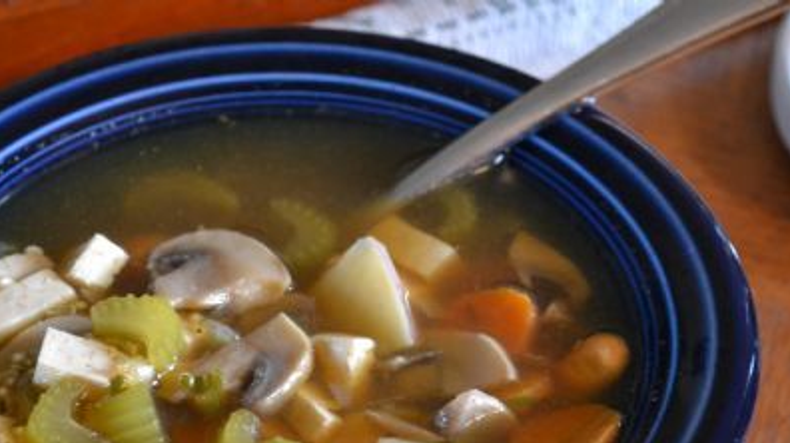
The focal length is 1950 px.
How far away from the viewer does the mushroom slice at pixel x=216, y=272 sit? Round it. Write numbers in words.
Forty-three centimetres
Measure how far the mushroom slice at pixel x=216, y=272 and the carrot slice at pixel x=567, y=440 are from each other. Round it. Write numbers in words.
Nine centimetres
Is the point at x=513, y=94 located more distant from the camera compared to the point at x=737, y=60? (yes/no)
No
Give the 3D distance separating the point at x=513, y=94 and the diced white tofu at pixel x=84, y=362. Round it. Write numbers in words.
Twelve centimetres
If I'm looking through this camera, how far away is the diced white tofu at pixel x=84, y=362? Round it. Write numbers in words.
Forty centimetres
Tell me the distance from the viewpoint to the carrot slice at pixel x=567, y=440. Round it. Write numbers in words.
Thirty-nine centimetres
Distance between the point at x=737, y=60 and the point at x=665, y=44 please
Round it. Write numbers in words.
Thirteen centimetres
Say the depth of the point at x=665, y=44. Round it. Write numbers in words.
Forty-two centimetres
